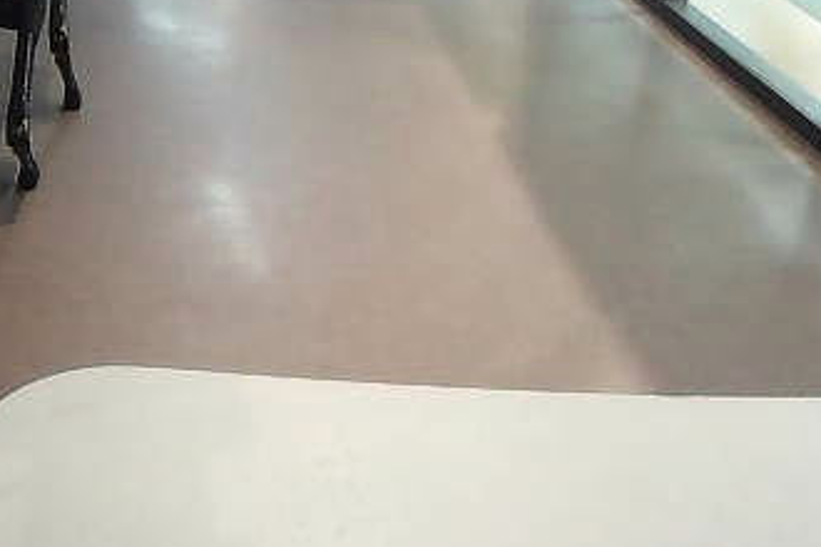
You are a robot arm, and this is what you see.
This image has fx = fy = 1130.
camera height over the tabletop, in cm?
24.3
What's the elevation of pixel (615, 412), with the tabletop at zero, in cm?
0.0
